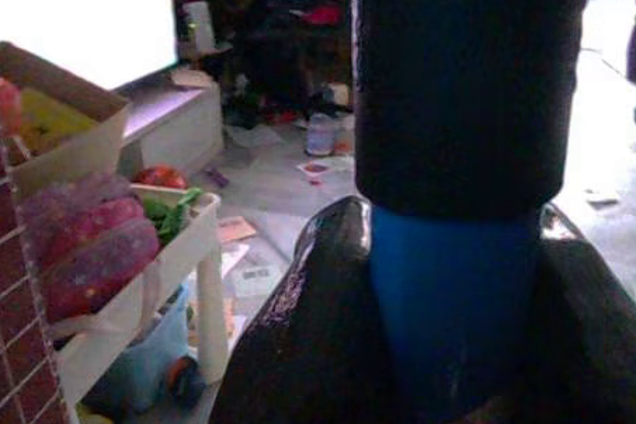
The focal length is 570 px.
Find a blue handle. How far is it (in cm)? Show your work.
Location: (455, 306)
Edges: (382, 317), (522, 324)
Apparent span = √((522 − 382)² + (324 − 317)²) = 140 px
Actual span ≈ 1.6 cm
Distance = focal length × actual span / apparent span = 570 × 1.6 / 140 = 6.5 cm
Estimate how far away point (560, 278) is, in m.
0.068
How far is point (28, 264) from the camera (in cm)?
52.9
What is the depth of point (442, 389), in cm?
6.8
